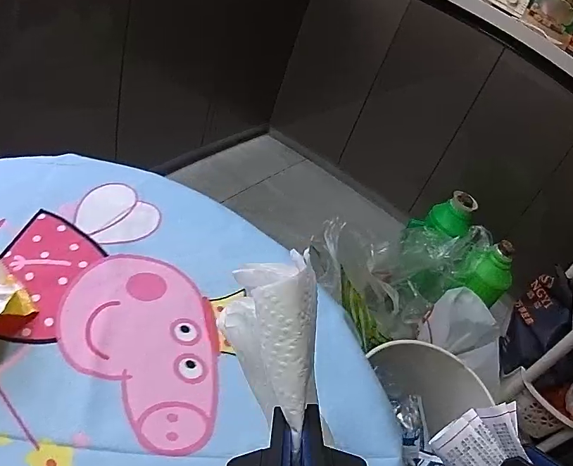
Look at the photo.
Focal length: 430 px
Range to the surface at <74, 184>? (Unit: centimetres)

About 36.5 cm.

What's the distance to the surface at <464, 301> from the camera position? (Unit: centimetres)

I'd say 89.4 cm.

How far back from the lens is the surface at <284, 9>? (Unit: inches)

It's about 49.1 in away.

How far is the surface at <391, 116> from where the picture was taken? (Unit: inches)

It's roughly 52.3 in from the lens.

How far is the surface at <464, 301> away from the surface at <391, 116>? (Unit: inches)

The distance is about 26.9 in.

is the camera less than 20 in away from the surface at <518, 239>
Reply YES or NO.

NO

